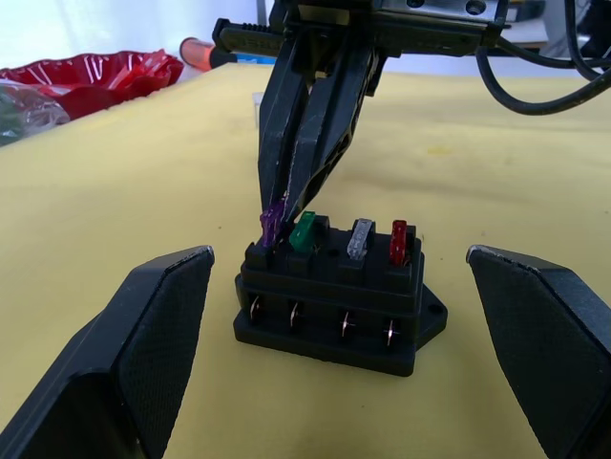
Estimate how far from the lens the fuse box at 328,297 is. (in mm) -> approx. 130 millimetres
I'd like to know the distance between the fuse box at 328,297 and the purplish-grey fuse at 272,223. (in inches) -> approx. 1.3 inches
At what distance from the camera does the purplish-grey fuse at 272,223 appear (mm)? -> approx. 137 millimetres
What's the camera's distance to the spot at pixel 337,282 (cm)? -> approx. 12.7 centimetres
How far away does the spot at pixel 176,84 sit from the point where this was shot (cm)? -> approx. 50.8 centimetres
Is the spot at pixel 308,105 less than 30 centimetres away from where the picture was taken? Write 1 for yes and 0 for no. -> 1
